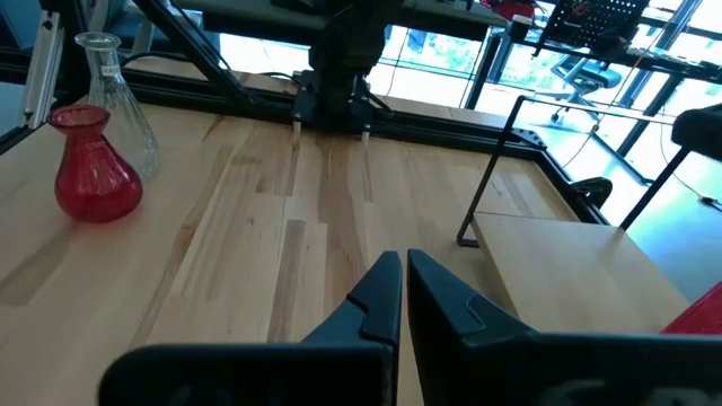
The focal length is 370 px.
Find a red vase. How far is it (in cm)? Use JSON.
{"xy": [98, 186], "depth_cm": 33.0}
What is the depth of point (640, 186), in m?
2.67
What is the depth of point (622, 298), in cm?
34.6
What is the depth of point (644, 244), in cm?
208.7
